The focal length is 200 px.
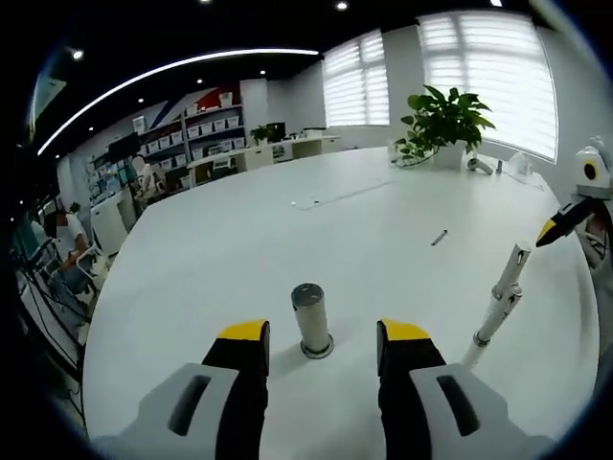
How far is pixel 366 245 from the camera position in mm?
265

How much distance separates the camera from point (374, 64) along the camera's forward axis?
230.7 cm

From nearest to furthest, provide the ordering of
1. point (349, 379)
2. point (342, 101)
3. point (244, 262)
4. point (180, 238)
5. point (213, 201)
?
point (349, 379), point (244, 262), point (180, 238), point (213, 201), point (342, 101)

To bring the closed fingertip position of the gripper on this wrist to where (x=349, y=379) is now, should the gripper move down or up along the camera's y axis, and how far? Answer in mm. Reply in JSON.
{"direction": "down", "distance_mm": 46}

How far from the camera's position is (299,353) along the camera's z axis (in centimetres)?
14.1

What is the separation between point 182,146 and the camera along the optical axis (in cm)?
361.8

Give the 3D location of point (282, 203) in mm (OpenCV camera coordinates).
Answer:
(-82, -65, 430)

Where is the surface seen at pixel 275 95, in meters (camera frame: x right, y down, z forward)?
(-1.171, -3.643, 4.345)

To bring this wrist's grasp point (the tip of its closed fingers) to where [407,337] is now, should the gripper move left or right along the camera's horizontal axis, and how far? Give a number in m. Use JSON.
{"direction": "right", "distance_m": 0.039}

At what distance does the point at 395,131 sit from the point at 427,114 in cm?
223.5

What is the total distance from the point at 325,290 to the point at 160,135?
5.436m

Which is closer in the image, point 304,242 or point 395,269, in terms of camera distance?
point 395,269

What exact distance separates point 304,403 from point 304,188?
1.555 feet

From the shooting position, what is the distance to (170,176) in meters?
3.703

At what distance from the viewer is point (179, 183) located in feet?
12.759

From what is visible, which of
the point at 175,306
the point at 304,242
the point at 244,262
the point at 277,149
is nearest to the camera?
the point at 175,306

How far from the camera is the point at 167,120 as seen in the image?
3.358 meters

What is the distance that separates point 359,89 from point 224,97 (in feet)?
10.420

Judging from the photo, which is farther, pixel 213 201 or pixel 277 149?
pixel 277 149

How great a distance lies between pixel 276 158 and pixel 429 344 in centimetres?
436.0

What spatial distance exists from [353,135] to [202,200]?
3339 mm

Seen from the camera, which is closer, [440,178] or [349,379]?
[349,379]

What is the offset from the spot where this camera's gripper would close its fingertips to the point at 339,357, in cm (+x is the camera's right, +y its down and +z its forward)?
(1.2, 3.7, 1.9)

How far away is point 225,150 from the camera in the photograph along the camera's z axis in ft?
13.734

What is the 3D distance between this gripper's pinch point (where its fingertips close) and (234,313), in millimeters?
111

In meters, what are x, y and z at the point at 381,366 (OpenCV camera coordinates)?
(0.030, 0.064, 0.079)

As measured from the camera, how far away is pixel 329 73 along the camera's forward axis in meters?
3.166
